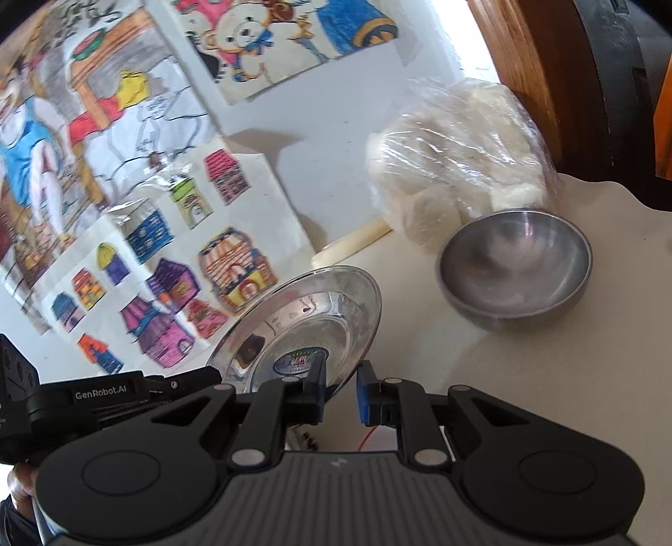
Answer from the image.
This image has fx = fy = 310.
| 3D distance between the surface at (475, 192) and the surface at (425, 110) | 0.094 m |
| the surface at (142, 163) depth | 0.277 m |
| distance the surface at (214, 284) to the surface at (528, 282) | 0.346 m |
